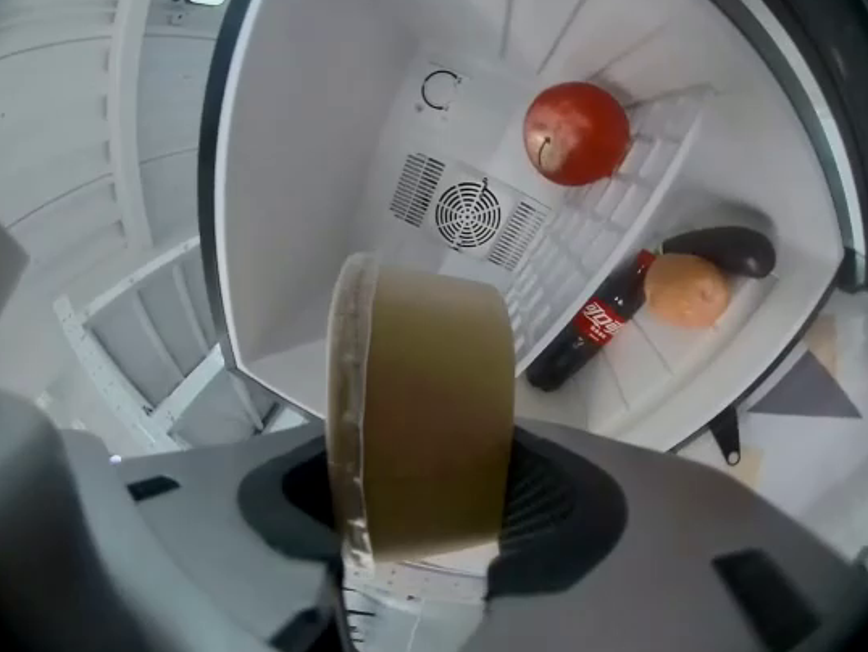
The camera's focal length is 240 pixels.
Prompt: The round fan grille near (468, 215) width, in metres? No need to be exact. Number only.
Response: 0.08

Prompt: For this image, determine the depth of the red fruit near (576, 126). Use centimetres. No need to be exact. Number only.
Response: 13

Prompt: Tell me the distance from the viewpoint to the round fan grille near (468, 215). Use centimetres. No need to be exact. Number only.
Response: 28

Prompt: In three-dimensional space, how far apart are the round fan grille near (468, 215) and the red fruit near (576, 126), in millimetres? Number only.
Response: 166

